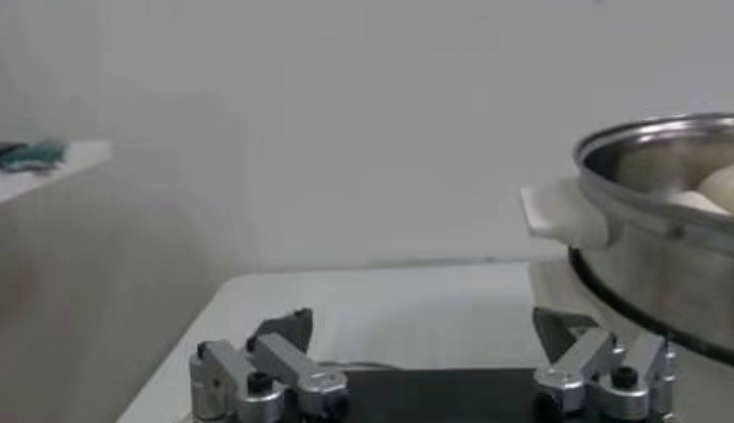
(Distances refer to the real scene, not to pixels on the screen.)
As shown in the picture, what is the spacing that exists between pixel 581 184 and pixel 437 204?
0.379 metres

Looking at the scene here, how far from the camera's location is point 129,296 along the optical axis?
81.0cm

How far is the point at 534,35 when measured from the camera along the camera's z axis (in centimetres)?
63.4

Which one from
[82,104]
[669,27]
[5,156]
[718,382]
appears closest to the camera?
[718,382]

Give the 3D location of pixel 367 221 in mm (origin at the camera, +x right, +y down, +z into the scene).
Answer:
(1, 13, 737)

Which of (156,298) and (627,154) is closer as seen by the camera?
(627,154)

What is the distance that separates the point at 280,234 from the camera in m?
0.756

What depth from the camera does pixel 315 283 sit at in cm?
71.7

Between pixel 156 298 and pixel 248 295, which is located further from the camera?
pixel 156 298

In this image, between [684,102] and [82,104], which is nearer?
[684,102]

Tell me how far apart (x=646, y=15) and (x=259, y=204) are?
0.533 metres

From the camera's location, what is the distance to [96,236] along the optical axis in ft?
2.577

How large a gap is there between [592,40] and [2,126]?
30.29 inches

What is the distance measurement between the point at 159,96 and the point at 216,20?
0.124 meters

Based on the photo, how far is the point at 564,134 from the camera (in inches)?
26.30

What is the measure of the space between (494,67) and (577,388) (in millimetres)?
549

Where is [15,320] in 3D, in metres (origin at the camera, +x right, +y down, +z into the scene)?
(-0.517, 0.159, 0.840)

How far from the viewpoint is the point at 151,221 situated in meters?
0.770

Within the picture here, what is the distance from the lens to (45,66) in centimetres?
71.8

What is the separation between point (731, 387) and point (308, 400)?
21.5cm

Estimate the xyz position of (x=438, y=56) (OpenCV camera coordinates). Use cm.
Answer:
(8.8, -18.8, 65.5)

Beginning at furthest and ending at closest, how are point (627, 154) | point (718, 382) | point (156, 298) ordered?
point (156, 298) > point (627, 154) > point (718, 382)

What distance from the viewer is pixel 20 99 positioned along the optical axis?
736 millimetres
